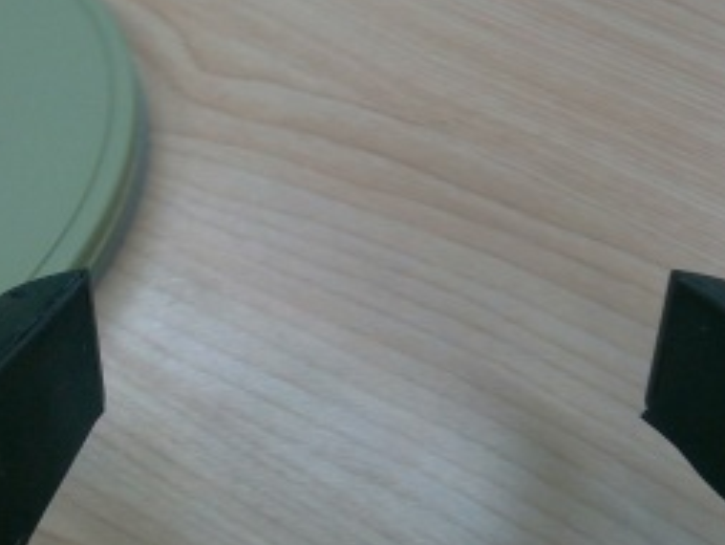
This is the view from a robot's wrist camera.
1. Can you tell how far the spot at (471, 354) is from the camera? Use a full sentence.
In camera coordinates, the spot at (471, 354) has a depth of 131 mm.
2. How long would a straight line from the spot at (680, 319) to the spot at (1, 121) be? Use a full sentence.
The distance from the spot at (680, 319) to the spot at (1, 121) is 143 mm.
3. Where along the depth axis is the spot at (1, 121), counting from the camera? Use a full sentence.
From where the picture was taken, the spot at (1, 121) is about 138 mm away.
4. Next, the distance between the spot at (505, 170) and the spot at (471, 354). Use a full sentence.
The actual distance between the spot at (505, 170) and the spot at (471, 354) is close to 50 mm.
